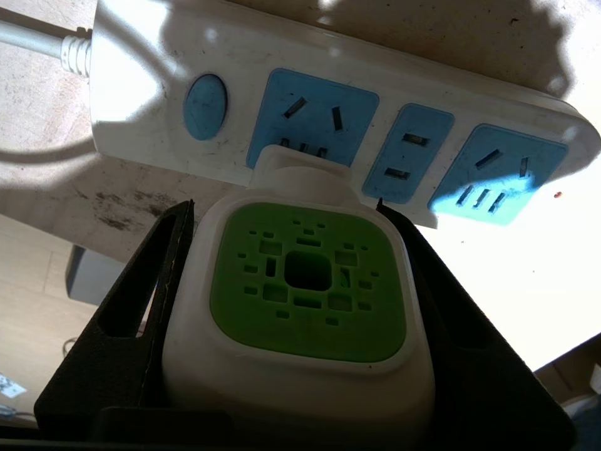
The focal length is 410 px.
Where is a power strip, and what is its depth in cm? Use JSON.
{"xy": [216, 72], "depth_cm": 12.3}
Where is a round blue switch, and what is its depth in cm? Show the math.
Pixel: (205, 102)
Edges: (201, 139), (209, 74)
Size in the image = sqrt((209 - 201)**2 + (139 - 74)**2) = 65 px
Real size ~ 2.1 cm
Depth = focal length * real size / size in the image = 410 * 2.1 / 65 = 13.2 cm
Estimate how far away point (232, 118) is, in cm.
13.0
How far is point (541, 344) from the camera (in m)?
0.23
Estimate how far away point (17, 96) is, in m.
0.15
